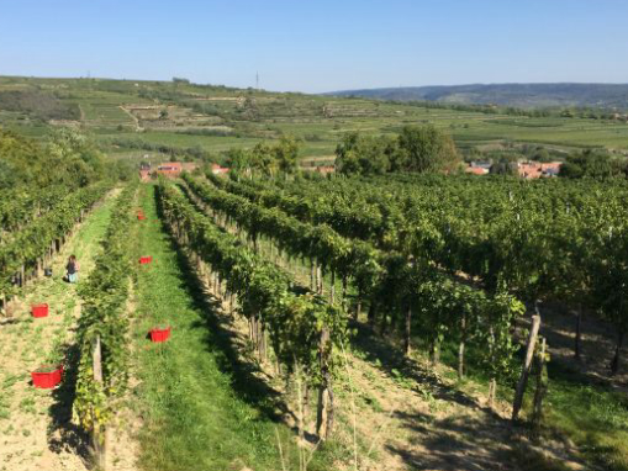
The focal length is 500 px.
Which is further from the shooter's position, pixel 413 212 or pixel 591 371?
pixel 413 212

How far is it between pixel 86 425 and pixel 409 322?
355 inches

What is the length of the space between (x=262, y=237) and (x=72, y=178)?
36.2 meters

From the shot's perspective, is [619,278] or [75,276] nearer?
[619,278]

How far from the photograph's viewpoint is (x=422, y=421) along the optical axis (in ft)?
36.7

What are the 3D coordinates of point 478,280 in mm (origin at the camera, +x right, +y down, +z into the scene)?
(7752, 2150, 23894)

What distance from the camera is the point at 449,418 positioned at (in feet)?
37.2

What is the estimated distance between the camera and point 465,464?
32.0 ft

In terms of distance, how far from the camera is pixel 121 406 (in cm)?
1118

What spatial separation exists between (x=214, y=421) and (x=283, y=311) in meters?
2.84

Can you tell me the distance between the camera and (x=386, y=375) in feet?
43.9

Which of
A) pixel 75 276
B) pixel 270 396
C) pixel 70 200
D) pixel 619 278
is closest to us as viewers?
pixel 270 396

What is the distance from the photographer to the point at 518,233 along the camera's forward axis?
17.0 meters

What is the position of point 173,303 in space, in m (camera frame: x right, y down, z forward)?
(-5.33, 2.60, 18.56)

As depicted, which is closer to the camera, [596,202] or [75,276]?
[75,276]

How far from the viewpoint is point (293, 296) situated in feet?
38.8

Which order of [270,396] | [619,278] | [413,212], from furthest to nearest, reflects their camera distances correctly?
[413,212], [619,278], [270,396]

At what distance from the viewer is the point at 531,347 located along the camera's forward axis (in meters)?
11.0

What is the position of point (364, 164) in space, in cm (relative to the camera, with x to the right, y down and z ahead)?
(673, -949, 6754)

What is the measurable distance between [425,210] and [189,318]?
1558 cm

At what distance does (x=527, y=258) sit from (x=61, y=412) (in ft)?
45.4

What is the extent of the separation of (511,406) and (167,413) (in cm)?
809

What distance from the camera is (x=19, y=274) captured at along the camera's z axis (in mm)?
20035
